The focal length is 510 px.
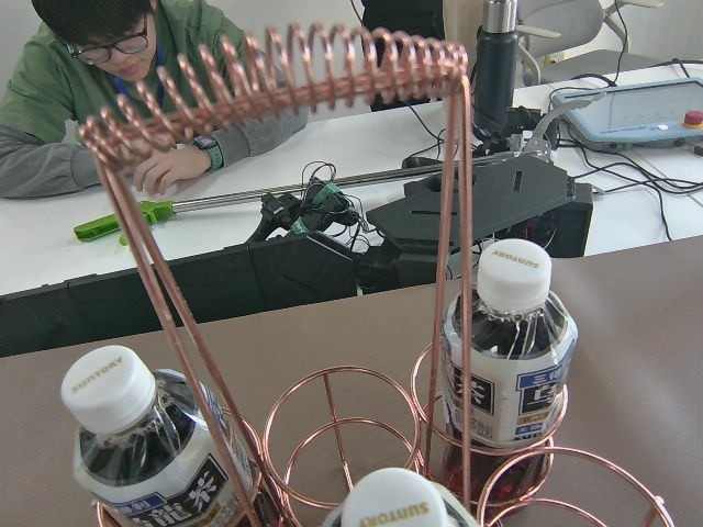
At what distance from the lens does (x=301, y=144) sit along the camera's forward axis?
105.2 centimetres

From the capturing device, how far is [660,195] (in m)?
0.787

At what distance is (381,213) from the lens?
0.602 meters

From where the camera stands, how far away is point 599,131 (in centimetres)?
89.5

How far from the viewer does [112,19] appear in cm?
82.5

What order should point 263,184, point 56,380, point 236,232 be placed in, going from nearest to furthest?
point 56,380 < point 236,232 < point 263,184

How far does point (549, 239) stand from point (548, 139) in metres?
0.225

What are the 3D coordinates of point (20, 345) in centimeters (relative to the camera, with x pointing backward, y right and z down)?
(-54.2, -35.3, 8.4)

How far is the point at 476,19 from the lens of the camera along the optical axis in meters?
0.915

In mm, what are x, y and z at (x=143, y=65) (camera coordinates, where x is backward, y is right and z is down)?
(-960, -392, -379)

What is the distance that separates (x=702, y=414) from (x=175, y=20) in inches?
43.94

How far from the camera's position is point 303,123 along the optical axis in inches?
43.35

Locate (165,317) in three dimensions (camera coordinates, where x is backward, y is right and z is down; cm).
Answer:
(-14.0, -5.1, 1.4)

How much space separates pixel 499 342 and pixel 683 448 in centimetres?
24.4

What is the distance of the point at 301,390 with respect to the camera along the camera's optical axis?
439 millimetres

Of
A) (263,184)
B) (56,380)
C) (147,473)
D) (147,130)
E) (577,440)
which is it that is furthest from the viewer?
(263,184)

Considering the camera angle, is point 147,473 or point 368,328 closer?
point 147,473

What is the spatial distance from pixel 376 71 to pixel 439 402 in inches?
13.18

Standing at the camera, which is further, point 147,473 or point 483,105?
point 483,105

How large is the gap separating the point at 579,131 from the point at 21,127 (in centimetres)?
106.0

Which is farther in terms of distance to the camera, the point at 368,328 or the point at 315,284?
the point at 315,284

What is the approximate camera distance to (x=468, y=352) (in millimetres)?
175

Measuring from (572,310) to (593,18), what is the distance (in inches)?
82.29
